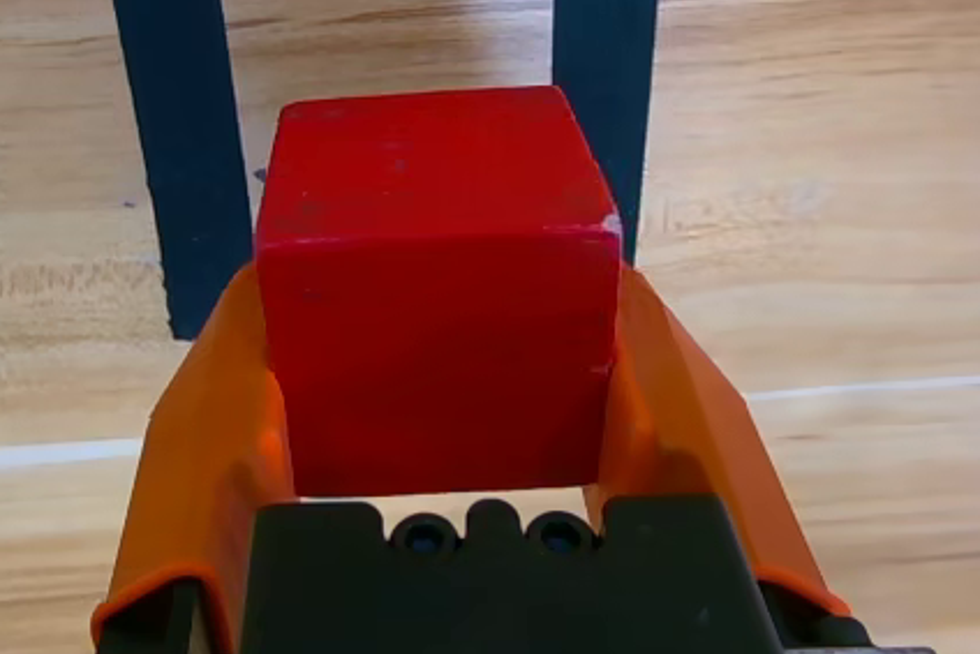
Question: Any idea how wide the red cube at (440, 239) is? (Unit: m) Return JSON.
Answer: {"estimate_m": 0.042}

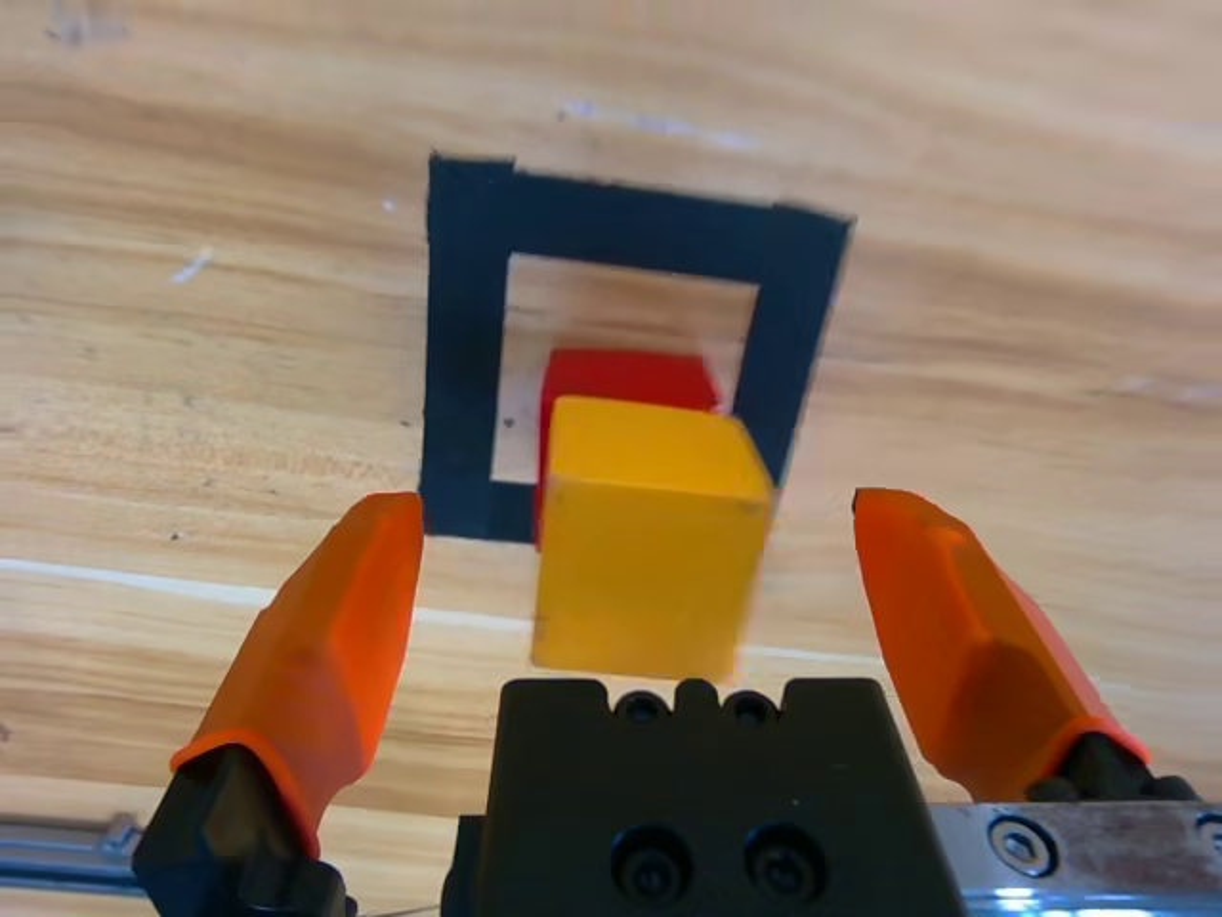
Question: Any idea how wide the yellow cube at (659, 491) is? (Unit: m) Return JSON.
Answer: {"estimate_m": 0.038}

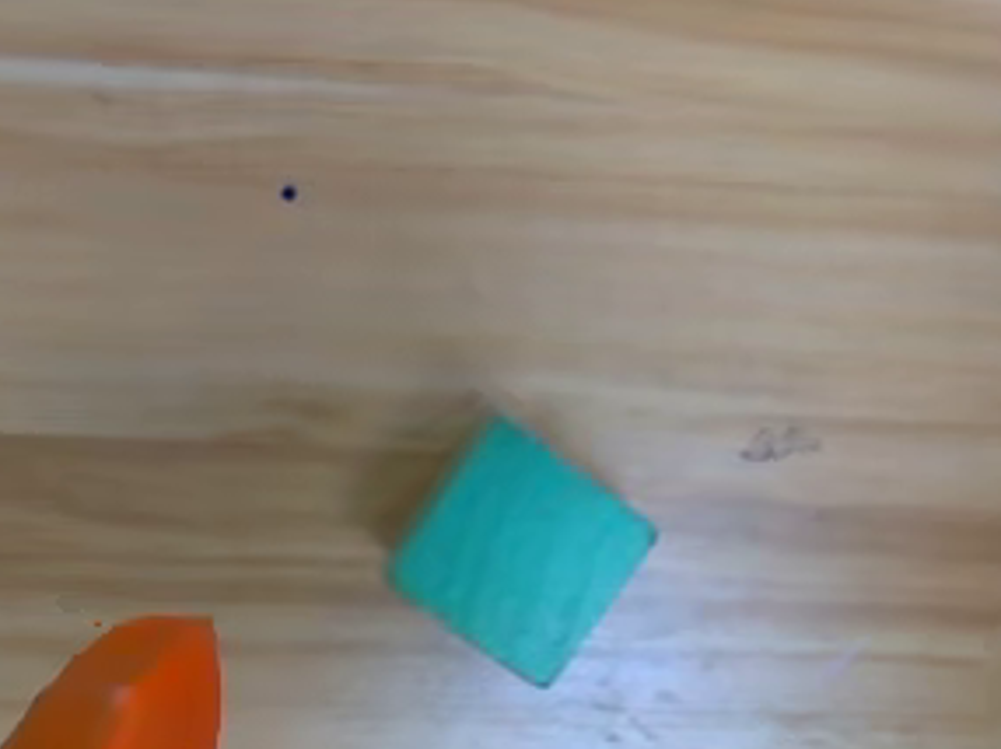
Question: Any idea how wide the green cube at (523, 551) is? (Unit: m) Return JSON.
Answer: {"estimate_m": 0.040}

